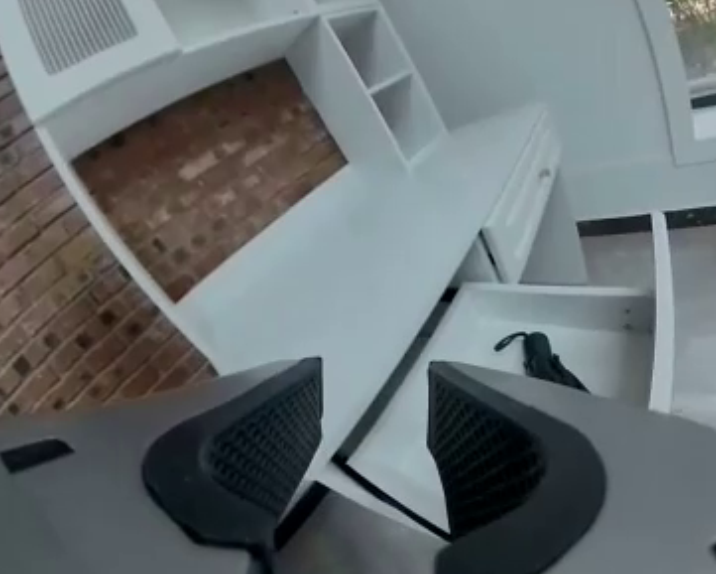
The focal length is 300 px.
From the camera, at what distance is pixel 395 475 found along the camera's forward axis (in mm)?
374

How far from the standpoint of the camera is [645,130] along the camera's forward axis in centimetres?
68.0

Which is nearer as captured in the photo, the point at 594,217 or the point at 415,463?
the point at 415,463

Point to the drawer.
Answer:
[659,296]

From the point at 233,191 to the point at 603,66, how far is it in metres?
1.274

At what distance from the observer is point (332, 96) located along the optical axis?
75.1 centimetres

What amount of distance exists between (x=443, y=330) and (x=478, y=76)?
1.012 meters

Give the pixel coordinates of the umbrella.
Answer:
[546,354]

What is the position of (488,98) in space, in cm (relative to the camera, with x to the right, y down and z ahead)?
(51.6, -71.4, 93.7)

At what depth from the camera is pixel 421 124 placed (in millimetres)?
900

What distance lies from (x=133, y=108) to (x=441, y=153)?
2.573ft

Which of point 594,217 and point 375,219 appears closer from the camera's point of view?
point 375,219

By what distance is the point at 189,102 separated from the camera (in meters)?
0.670

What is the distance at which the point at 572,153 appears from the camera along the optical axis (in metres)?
0.909

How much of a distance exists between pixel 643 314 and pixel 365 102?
0.765 meters

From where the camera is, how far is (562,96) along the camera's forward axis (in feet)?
2.553

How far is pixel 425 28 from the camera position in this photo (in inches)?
33.57

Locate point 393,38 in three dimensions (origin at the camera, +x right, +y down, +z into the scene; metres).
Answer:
(0.109, -0.778, 0.729)

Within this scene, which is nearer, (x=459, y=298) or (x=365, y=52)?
(x=459, y=298)
